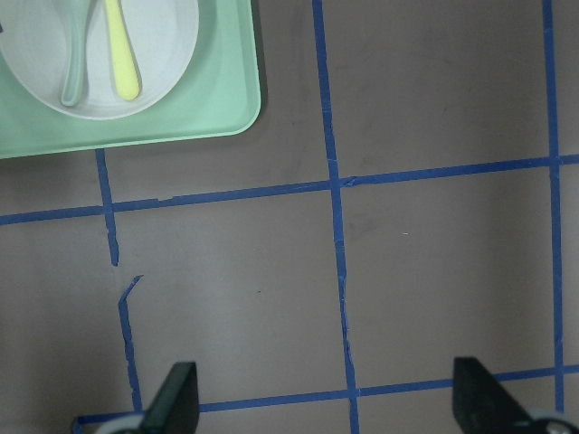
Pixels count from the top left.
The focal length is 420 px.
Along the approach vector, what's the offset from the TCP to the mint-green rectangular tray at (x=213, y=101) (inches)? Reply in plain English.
The forward distance from the fingertips along the tool axis to the mint-green rectangular tray at (x=213, y=101) is 11.5 inches.
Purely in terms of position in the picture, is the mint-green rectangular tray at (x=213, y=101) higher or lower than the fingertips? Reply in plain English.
In the picture, the mint-green rectangular tray at (x=213, y=101) appears higher than the fingertips.
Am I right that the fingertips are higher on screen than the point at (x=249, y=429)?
Yes.
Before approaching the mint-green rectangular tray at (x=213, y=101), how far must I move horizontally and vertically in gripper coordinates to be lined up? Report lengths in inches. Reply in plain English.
In the tool frame, pointing the fingers straight at the mint-green rectangular tray at (x=213, y=101) calls for a shift of 3.7 inches left and 5.9 inches up.
